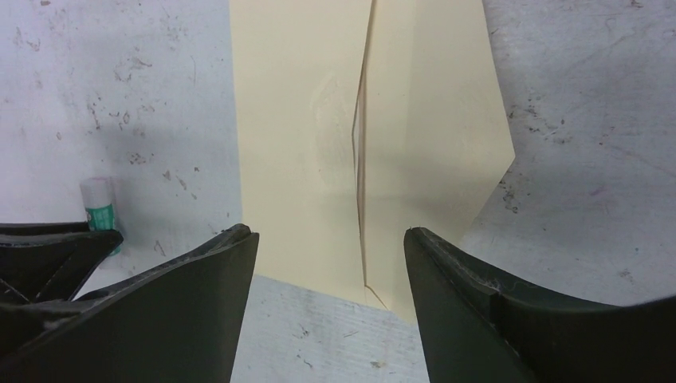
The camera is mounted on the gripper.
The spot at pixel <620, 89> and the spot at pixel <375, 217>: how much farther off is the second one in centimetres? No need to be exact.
6 centimetres
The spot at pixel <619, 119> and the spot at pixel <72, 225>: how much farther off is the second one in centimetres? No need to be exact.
14 centimetres
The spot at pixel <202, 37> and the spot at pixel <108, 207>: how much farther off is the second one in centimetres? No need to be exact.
9 centimetres
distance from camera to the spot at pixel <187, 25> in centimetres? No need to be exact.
22 centimetres
